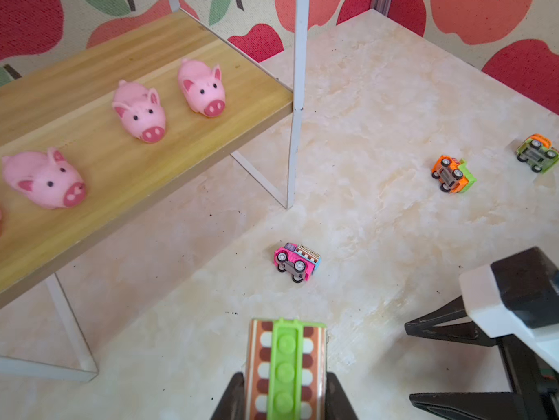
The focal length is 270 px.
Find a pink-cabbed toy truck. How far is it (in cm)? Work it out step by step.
Position in the image: (295, 258)
Opposite edges: (278, 249), (312, 272)
Size in pixels = √((312 - 278)² + (272 - 249)²) = 41 px
Real size ≈ 4.7 cm
Distance from the camera = focal length × real size / size in pixels = 270 × 4.7 / 41 = 31.0 cm
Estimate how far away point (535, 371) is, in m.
0.19
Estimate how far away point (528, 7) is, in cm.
46.0
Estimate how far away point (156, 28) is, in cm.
29.2
